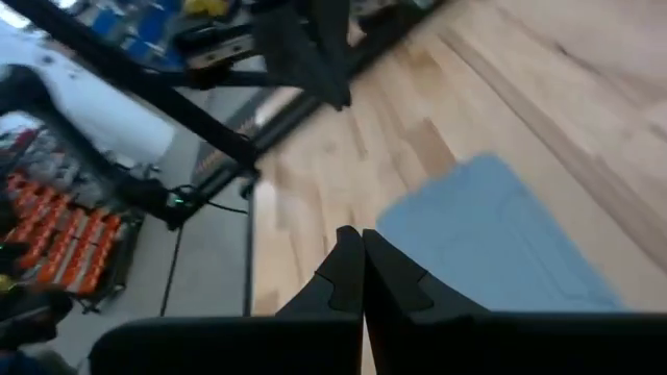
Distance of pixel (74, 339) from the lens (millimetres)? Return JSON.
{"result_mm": 3172}
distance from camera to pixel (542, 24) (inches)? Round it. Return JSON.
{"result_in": 14}
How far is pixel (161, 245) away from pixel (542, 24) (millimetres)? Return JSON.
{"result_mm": 3169}
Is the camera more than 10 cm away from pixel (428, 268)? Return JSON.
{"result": true}
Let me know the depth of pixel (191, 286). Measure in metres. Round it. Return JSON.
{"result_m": 2.32}
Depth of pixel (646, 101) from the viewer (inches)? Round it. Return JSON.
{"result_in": 10}
